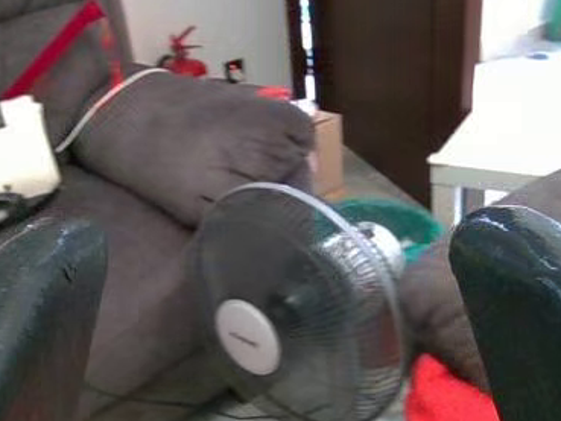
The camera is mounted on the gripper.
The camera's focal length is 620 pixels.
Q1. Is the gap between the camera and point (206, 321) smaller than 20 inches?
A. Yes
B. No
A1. B

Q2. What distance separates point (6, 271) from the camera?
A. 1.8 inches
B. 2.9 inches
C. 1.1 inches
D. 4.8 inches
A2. B

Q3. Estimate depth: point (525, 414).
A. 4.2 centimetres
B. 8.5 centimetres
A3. B

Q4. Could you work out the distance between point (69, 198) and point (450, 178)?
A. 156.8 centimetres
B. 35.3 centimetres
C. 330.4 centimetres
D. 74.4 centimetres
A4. D

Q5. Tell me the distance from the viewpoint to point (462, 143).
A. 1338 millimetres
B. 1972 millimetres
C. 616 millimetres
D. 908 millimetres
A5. A

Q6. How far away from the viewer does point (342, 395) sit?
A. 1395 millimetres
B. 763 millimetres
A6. B

